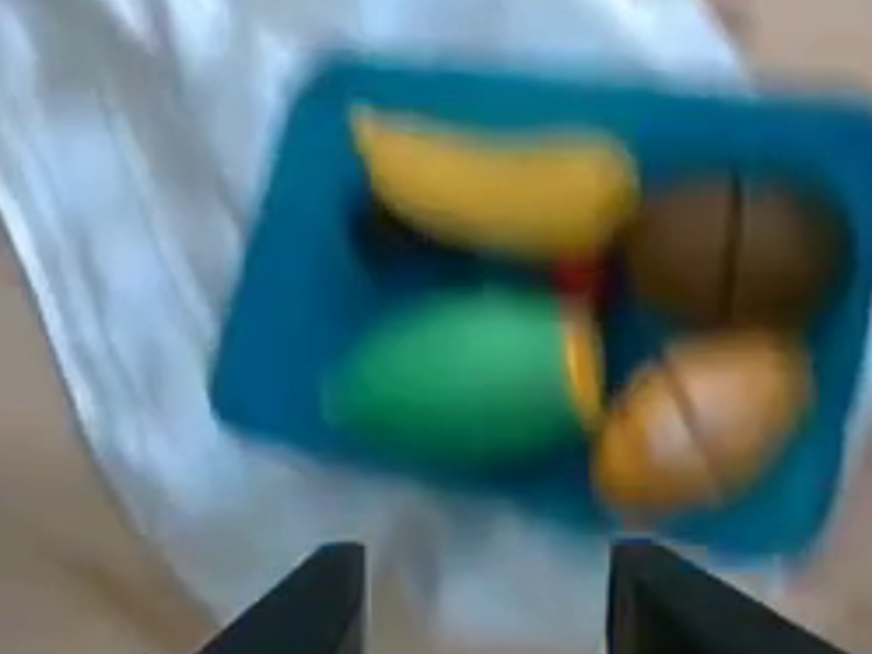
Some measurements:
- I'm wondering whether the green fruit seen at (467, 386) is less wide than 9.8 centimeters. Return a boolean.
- True
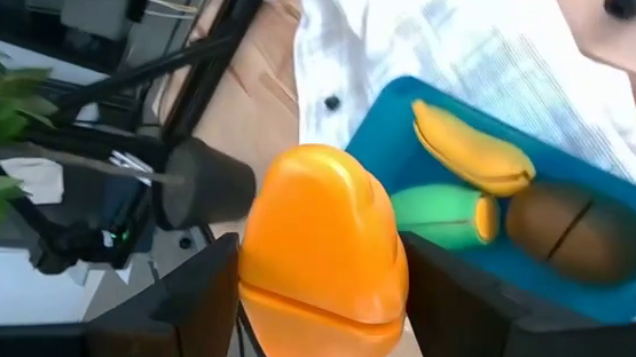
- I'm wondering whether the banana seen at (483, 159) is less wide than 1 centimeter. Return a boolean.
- False
